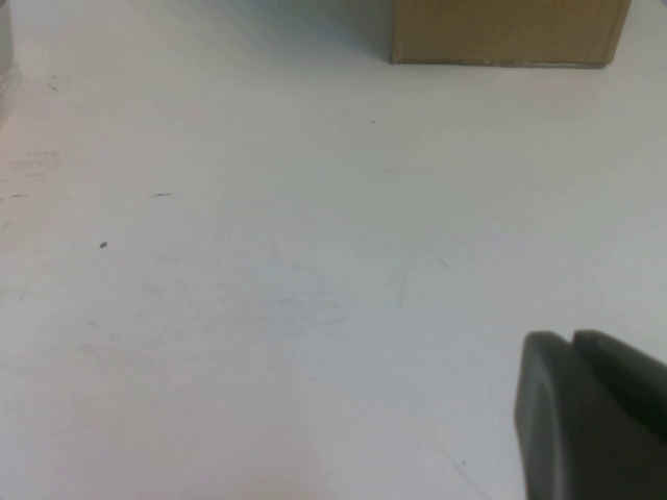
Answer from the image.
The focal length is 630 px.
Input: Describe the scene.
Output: A pale, mostly empty surface fills the view. Part of a brown cardboard box is at the top right, and a bit of a light-coloured object shows at the top left corner. Dark, blurry gripper fingers are at the lower right.
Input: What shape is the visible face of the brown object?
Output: Roughly rectangular, with slanted sides
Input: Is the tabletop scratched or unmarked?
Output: The tabletop is scuffed, with scratches and small dark marks.
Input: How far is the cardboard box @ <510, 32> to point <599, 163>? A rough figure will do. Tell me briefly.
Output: Point <599, 163> lies at a distance from the cardboard box @ <510, 32> of about 127 millimetres.
